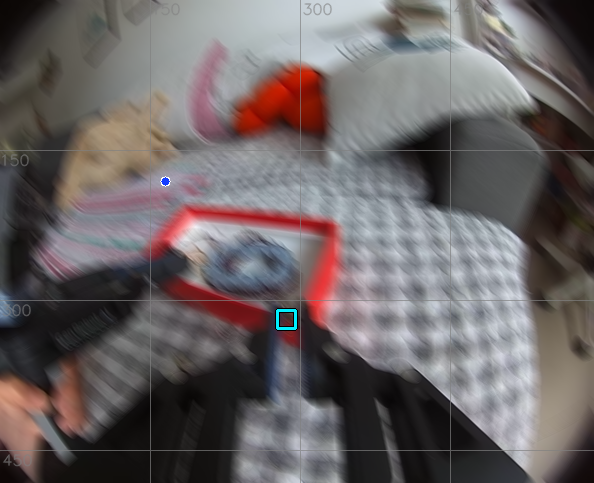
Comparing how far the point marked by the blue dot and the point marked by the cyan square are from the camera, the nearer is the point marked by the cyan square.
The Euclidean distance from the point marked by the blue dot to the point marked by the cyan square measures 61.5 centimeters.
